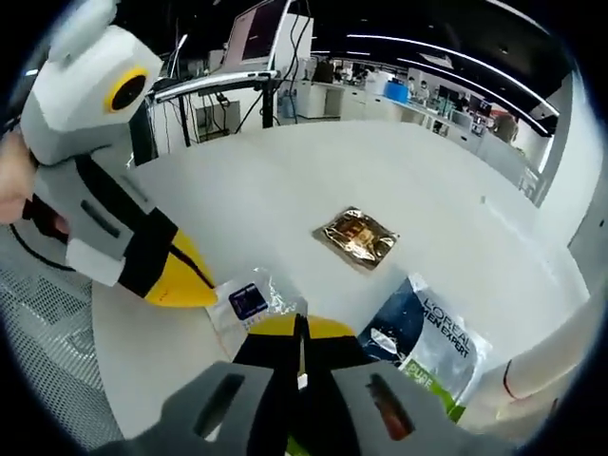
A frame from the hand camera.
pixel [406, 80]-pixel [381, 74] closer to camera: pixel [381, 74]
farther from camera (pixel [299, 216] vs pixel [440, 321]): pixel [299, 216]
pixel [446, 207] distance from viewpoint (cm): 24
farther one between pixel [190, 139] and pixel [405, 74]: pixel [405, 74]
